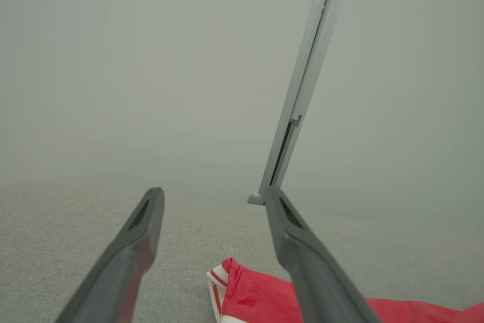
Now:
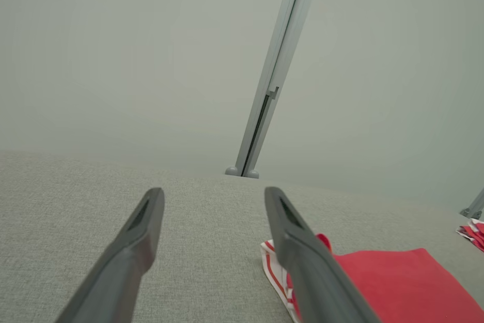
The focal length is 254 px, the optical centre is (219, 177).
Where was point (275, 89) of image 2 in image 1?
[297, 117]
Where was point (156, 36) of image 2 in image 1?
[184, 72]
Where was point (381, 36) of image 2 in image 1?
[404, 63]
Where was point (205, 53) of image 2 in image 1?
[230, 86]
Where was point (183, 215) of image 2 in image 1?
[216, 249]
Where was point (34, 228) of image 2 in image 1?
[79, 264]
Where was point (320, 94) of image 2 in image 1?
[343, 121]
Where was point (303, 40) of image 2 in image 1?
[325, 70]
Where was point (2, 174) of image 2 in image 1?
[47, 208]
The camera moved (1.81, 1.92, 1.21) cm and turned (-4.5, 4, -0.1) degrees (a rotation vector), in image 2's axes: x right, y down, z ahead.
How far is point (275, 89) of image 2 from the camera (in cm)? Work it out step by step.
Match in image 1: (297, 117)
Lens distortion: small
With the camera's turn undone = (297, 117) rotated by (4.5, -4, 0.1) degrees = (280, 97)
Disparity in y = 97 - 89 = 8 px, too small to triangulate
Depth: about 70.3 cm
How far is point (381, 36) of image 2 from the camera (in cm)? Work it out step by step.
Match in image 1: (404, 63)
Lens distortion: too large to triangulate
Depth: about 66.4 cm
